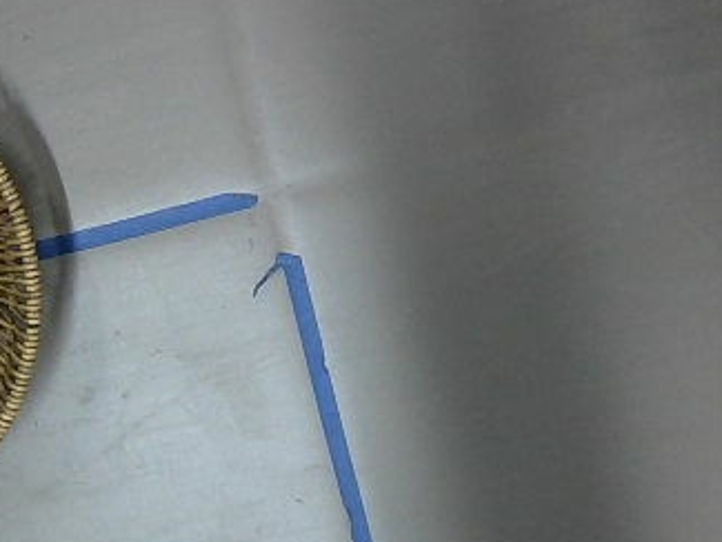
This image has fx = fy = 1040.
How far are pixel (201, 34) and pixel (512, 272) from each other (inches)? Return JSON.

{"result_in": 7.4}

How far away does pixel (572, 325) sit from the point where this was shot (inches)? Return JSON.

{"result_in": 20.5}

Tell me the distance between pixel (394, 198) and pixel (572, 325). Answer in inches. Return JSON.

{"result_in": 4.3}

